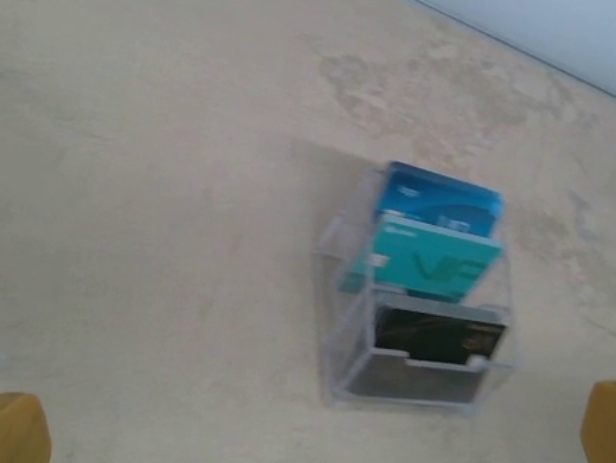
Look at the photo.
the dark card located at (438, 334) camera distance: 29.8 cm.
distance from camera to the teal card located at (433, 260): 31.3 cm.
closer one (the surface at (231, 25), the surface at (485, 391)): The surface at (485, 391).
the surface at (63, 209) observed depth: 27.6 cm.
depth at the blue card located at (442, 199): 31.8 cm.
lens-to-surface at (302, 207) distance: 35.3 cm.
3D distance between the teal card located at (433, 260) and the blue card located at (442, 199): 3.7 cm.
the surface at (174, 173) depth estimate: 31.9 cm.
